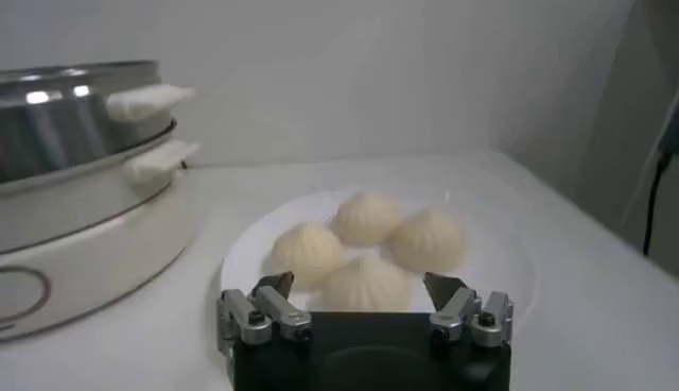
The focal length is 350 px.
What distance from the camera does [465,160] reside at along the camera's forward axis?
663 millimetres

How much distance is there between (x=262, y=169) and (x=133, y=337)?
40.2 cm

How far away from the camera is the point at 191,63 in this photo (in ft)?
1.96

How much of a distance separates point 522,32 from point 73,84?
61.9 centimetres

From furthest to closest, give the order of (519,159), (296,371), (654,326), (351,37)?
(519,159) → (351,37) → (654,326) → (296,371)

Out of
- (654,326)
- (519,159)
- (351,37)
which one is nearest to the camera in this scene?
(654,326)

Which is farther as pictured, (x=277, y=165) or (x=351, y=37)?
(x=277, y=165)

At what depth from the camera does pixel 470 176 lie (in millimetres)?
614

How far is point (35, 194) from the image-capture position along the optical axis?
271 mm

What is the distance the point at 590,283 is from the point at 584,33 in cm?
43.9

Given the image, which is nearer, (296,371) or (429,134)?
(296,371)

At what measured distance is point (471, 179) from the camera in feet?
1.98

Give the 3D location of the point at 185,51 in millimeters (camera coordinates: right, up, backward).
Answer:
(-271, 248, -590)

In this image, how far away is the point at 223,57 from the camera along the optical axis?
1.941 ft

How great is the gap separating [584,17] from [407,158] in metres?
0.36

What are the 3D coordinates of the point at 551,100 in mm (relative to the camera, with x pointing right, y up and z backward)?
(371, 172, -616)

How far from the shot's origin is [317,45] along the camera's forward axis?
58.2cm

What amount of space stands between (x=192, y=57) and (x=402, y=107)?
37.5 cm

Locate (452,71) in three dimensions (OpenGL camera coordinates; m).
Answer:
(0.188, 0.216, -0.598)

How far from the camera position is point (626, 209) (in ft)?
2.29

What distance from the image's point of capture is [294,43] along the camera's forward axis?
581 millimetres

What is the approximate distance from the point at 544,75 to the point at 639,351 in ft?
1.55
